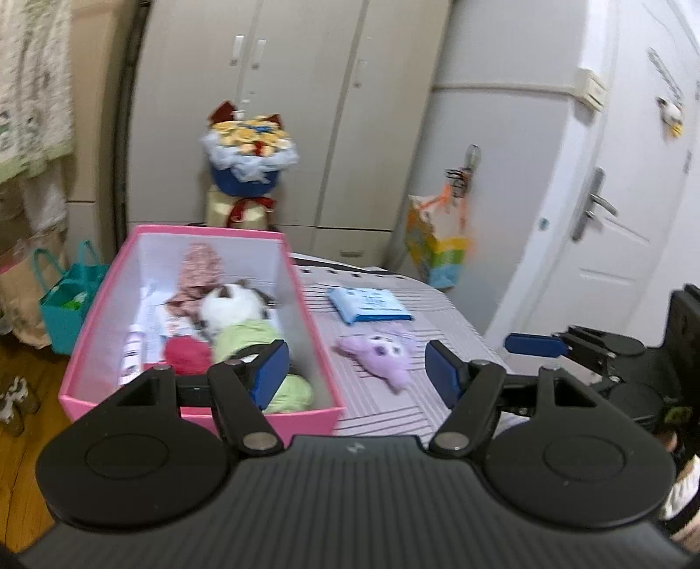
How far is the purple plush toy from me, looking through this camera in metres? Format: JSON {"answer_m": 0.397}
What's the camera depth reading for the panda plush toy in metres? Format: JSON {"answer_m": 0.292}
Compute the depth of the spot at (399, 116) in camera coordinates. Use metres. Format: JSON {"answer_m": 1.128}
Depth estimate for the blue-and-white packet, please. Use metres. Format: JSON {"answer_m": 0.504}
